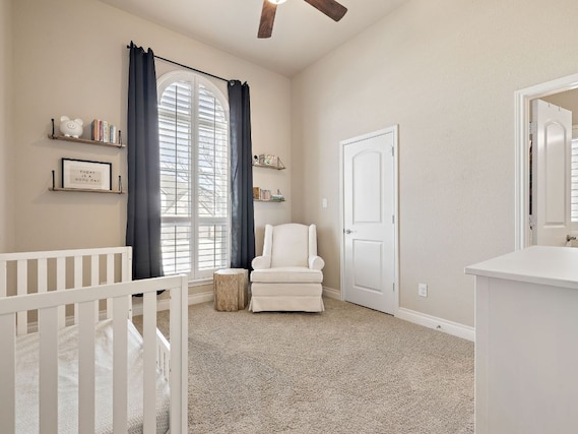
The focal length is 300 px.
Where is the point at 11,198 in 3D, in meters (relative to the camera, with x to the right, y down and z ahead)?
(-2.26, -0.15, 2.47)

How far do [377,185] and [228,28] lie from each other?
2.35 metres

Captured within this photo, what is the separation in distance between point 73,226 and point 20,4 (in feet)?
6.27

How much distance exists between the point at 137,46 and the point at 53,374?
128 inches

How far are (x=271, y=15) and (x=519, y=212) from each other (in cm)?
242

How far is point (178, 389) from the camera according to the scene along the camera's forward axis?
1051mm

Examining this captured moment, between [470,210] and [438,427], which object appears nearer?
[438,427]

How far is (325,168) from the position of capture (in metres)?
3.84

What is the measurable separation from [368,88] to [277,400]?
306 centimetres

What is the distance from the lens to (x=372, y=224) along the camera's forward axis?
128 inches

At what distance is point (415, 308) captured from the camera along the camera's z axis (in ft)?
9.27

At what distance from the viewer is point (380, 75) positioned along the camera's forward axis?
3.14 meters

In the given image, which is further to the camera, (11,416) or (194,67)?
(194,67)

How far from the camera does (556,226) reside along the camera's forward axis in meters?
2.38

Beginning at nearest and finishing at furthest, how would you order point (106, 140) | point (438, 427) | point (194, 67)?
point (438, 427), point (106, 140), point (194, 67)

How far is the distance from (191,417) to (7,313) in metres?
1.06

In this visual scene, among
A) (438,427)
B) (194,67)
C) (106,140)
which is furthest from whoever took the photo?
(194,67)

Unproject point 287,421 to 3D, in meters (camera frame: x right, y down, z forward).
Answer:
(0.00, 0.99, 1.45)

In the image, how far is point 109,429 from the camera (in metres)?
0.95

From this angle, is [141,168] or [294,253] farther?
[294,253]

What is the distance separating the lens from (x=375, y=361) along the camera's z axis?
2.06 metres

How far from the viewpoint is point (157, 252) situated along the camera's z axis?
308cm

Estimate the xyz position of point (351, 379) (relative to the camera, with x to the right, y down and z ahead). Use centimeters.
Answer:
(39, 100, 182)
